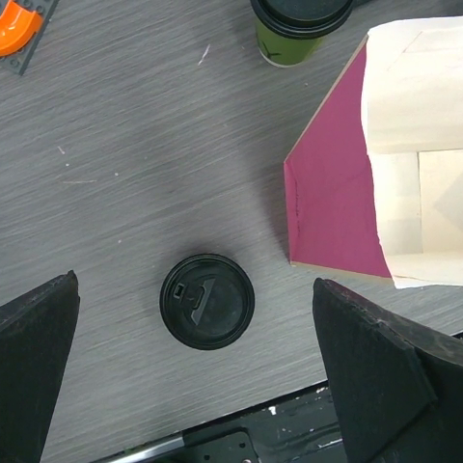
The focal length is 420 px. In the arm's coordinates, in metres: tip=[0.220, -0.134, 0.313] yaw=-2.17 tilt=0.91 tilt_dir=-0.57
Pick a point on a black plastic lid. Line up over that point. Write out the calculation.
Black plastic lid: pixel (296, 18)
Going straight down, the gripper lands at: (209, 262)
Error right in the picture ≈ 0.071 m
Error up in the picture ≈ 0.195 m
Picture right, in the arm's axes = (cos(yaw), sin(yaw)) = (cos(-2.17), sin(-2.17)) = (-0.564, -0.826)
Picture up, in the arm's axes = (-sin(yaw), cos(yaw)) = (0.826, -0.564)
Move = error right × picture right + error up × picture up = 0.071 × (-0.564, -0.826) + 0.195 × (0.826, -0.564) = (0.121, -0.169) m
Target = tip + move = (0.220, -0.134) + (0.121, -0.169) = (0.341, -0.303) m
Length of the move = √(0.121² + (-0.169)²) = 0.208 m
Lined up before moving (within 0.02 m)? 0.208 ≥ 0.02, so no
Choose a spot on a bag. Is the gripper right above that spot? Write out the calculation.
Bag: pixel (447, 164)
Going straight down, the gripper lands at: (209, 262)
Error right in the picture ≈ 0.250 m
Error up in the picture ≈ 0.102 m
Picture right, in the arm's axes = (cos(yaw), sin(yaw)) = (cos(-2.17), sin(-2.17)) = (-0.564, -0.826)
Picture up, in the arm's axes = (-sin(yaw), cos(yaw)) = (0.826, -0.564)
Move = error right × picture right + error up × picture up = 0.250 × (-0.564, -0.826) + 0.102 × (0.826, -0.564) = (-0.057, -0.264) m
Target = tip + move = (0.220, -0.134) + (-0.057, -0.264) = (0.163, -0.398) m
Length of the move = √((-0.057)² + (-0.264)²) = 0.270 m
Lined up (within 0.02 m)? 0.270 ≥ 0.02, so no
